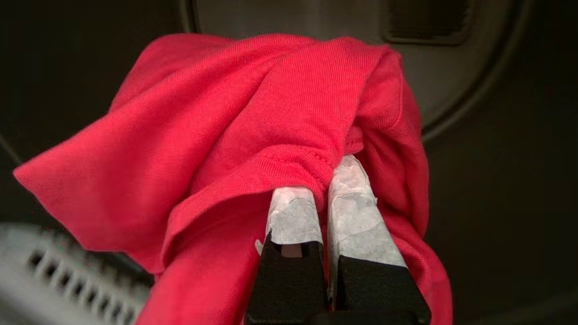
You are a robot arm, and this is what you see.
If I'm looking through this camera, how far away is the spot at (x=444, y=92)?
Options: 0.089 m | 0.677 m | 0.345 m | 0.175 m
0.677 m

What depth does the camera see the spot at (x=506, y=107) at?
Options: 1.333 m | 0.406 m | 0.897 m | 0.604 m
0.604 m

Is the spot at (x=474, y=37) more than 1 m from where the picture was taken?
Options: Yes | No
No

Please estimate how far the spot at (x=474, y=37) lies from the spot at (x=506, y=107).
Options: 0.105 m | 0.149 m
0.149 m

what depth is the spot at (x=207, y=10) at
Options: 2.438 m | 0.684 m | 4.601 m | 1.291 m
0.684 m

